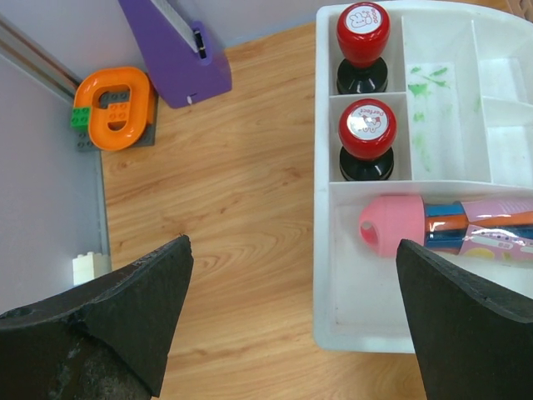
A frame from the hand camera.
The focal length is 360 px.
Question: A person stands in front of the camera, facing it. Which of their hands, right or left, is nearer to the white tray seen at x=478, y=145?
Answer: Left.

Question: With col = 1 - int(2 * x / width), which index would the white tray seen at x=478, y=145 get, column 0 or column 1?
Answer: Column 0.

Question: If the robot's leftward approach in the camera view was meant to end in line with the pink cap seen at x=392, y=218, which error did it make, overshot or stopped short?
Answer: Overshot.

